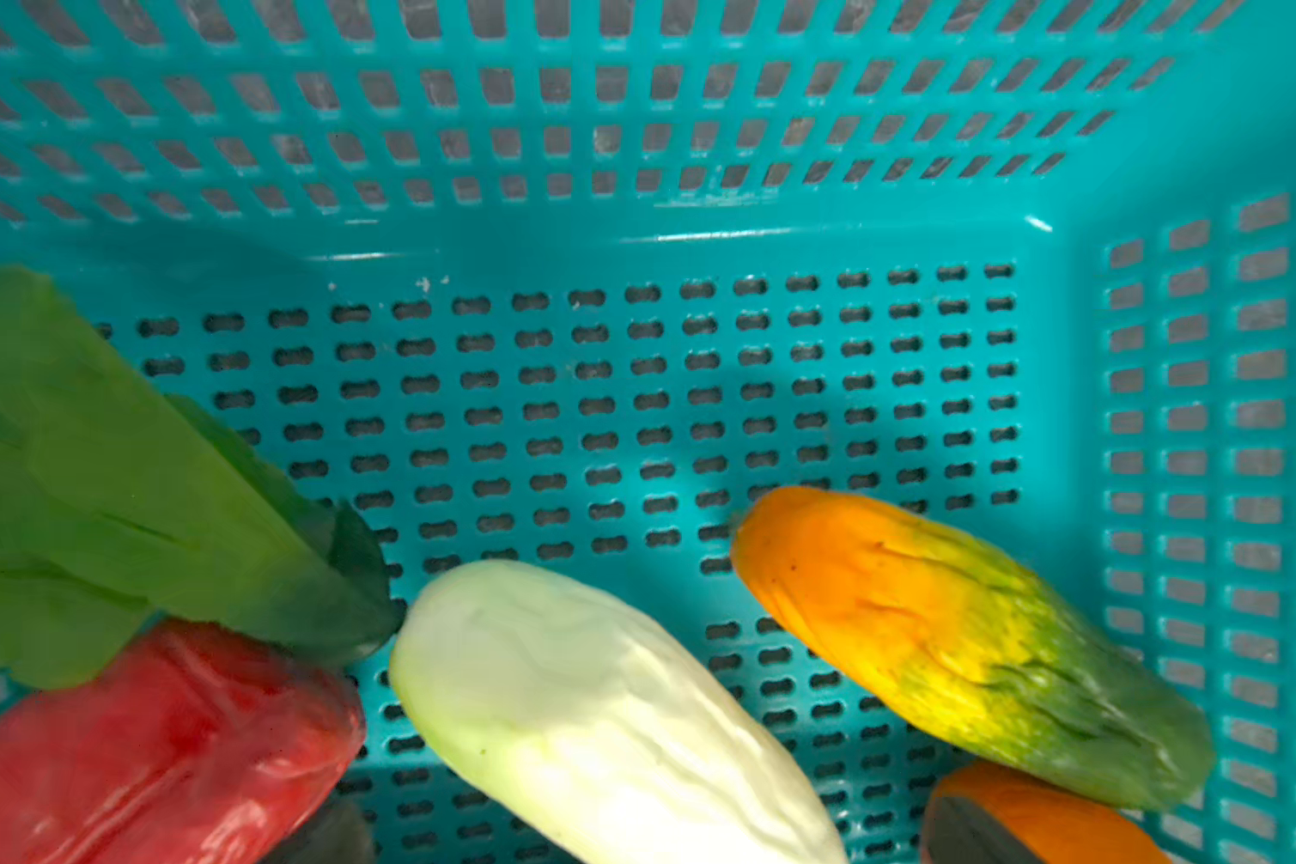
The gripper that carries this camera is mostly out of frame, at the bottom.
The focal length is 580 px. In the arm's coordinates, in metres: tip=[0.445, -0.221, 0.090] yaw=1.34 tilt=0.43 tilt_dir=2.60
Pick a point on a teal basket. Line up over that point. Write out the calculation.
Teal basket: pixel (566, 270)
Spot straight below the gripper: (618, 780)
Error right in the image ~ -0.007 m
Error up in the image ~ 0.106 m
Image right, in the arm's axes = (cos(yaw), sin(yaw)) = (cos(1.34), sin(1.34)) = (0.229, 0.973)
Image up, in the arm's axes = (-sin(yaw), cos(yaw)) = (-0.973, 0.229)
Move = error right * image right + error up * image up = -0.007 * (0.229, 0.973) + 0.106 * (-0.973, 0.229) = (-0.105, 0.017) m
Goal = tip + move = (0.445, -0.221) + (-0.105, 0.017) = (0.340, -0.204) m
Length of the move = sqrt((-0.105)**2 + 0.017**2) = 0.106 m
Lined up to begin with (within 0.02 m)? 0.106 >= 0.02, so no
